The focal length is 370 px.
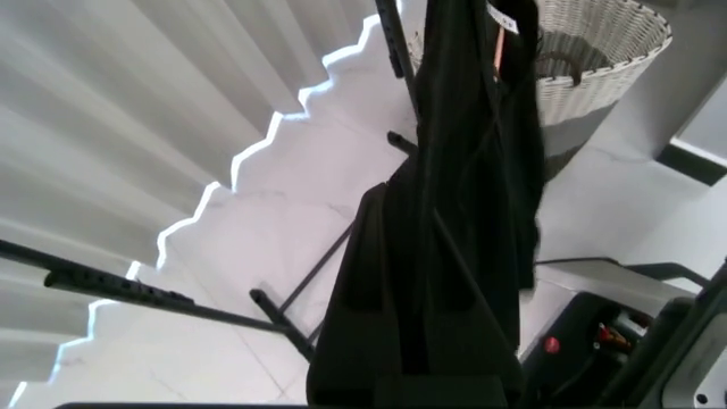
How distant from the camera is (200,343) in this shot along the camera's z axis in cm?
119.6

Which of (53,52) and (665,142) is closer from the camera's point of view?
(53,52)

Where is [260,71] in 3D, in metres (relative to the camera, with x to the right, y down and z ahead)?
(-0.336, -0.459, 1.250)

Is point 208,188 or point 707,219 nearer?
point 707,219

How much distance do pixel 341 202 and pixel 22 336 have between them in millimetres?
1074

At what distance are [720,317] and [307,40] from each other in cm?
130.6

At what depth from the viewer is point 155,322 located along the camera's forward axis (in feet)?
4.157

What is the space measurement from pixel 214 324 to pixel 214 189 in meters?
0.489

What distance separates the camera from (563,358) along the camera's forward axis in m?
0.729

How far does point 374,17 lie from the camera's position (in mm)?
1486

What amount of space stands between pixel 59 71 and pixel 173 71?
0.883 feet

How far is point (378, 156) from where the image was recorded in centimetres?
130.3

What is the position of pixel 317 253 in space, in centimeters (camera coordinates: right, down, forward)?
(-13.9, 15.8, 121.8)

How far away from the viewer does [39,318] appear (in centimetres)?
115.6

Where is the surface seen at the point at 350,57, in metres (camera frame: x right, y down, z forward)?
(-0.037, -0.607, 1.502)

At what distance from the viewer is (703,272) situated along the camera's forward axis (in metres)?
0.895

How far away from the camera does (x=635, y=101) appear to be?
3.633 feet

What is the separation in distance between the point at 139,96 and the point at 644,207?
1.420 metres

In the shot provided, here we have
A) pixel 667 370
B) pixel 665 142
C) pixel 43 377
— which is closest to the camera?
pixel 667 370

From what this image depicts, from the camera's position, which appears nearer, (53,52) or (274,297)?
(53,52)

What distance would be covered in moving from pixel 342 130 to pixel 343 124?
26 millimetres

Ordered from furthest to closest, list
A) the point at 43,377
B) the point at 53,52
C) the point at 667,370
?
1. the point at 43,377
2. the point at 53,52
3. the point at 667,370

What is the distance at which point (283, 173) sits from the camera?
1.379 metres
